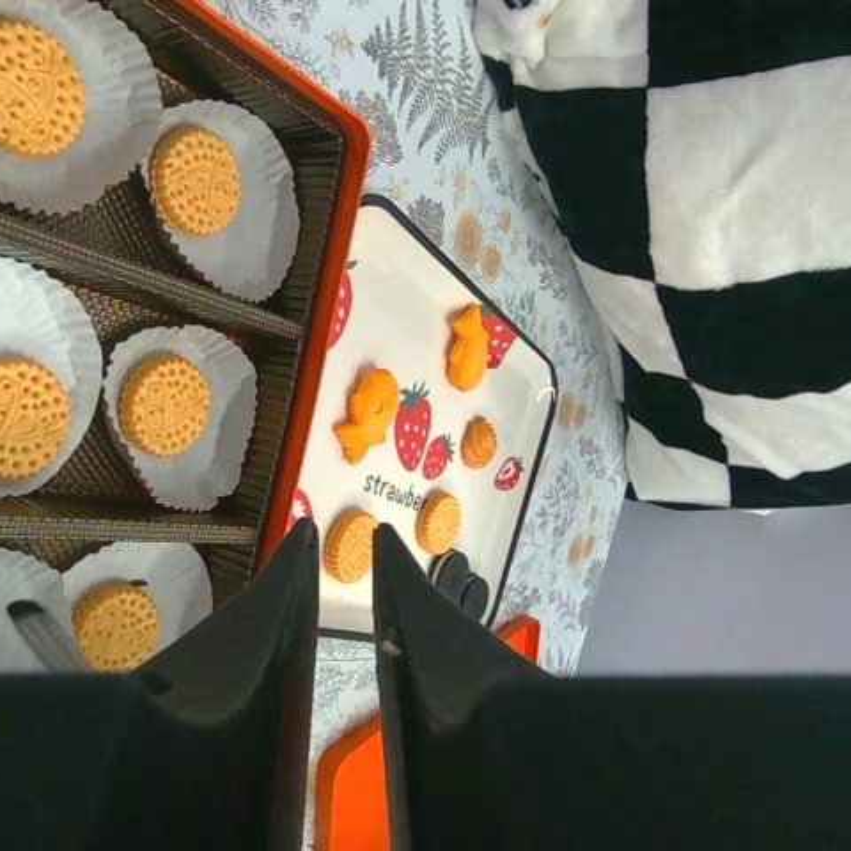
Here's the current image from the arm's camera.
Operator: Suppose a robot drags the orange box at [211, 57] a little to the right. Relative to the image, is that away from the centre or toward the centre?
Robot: Toward the centre.
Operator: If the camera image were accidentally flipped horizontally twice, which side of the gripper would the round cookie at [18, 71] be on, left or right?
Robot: Left.
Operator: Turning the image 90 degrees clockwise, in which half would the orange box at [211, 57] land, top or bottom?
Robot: Top.
